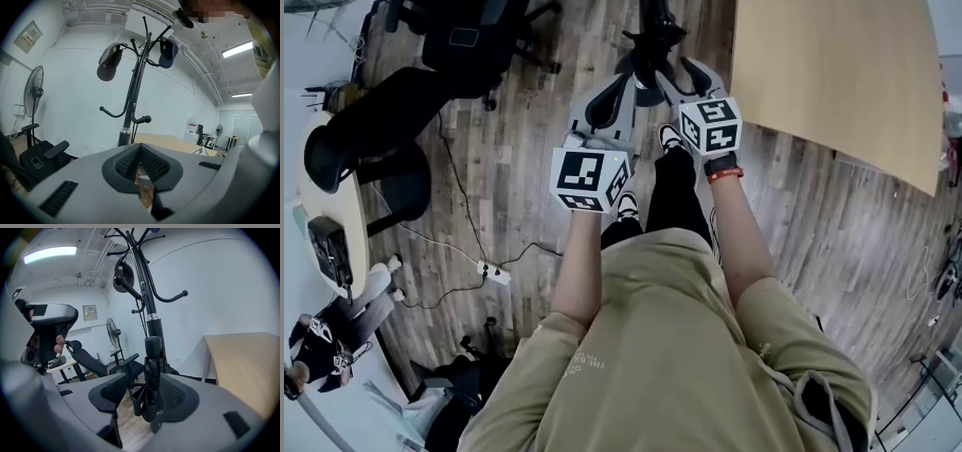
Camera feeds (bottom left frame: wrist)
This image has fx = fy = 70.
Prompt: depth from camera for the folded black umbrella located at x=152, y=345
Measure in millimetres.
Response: I'd say 155 millimeters.

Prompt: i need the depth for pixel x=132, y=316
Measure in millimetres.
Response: Roughly 1531 millimeters from the viewpoint.

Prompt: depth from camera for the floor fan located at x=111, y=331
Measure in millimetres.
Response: Roughly 1698 millimeters from the viewpoint.

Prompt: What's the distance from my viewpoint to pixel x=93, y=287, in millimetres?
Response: Approximately 1864 millimeters.

